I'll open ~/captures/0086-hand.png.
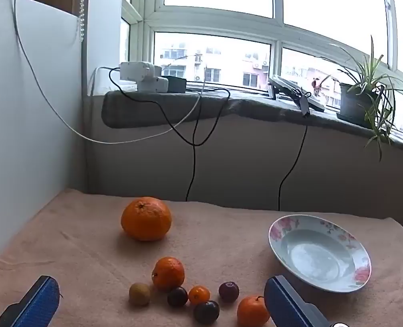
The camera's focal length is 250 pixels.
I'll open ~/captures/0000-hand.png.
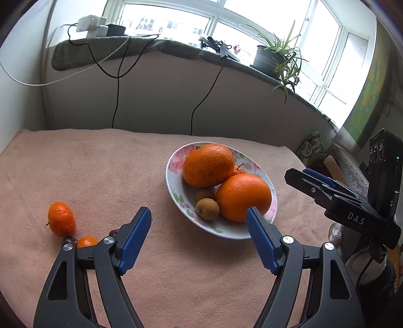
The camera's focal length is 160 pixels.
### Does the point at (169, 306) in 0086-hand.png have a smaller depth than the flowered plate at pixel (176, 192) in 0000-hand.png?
no

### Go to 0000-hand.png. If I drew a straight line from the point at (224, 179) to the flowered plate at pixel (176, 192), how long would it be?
6.2 centimeters

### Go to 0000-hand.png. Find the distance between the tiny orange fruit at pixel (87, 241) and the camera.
11.1 centimeters

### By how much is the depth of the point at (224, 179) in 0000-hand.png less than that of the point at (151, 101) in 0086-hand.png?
29.8 centimeters

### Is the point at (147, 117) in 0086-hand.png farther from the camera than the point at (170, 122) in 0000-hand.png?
yes

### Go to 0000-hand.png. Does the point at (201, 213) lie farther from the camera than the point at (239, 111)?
no

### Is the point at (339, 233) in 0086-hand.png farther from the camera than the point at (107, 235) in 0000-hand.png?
yes

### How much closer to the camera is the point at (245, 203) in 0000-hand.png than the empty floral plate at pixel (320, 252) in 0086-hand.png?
17.7 centimeters

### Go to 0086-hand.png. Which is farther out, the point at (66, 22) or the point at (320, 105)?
the point at (320, 105)

